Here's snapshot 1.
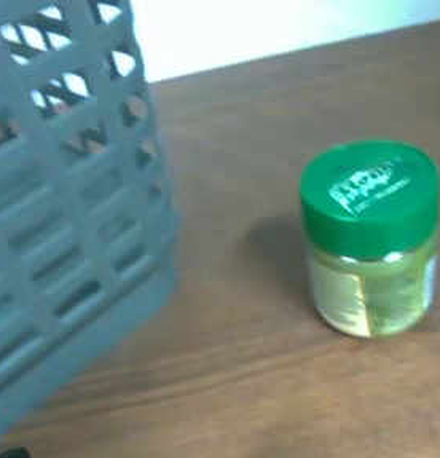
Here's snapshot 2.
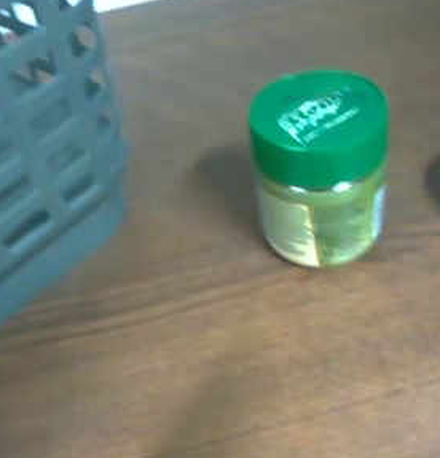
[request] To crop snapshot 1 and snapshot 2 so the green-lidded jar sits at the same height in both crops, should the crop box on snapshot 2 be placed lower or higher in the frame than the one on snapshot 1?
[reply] Higher.
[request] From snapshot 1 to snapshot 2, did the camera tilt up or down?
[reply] Down.
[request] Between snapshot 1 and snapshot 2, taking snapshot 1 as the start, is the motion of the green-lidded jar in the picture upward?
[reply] Yes.
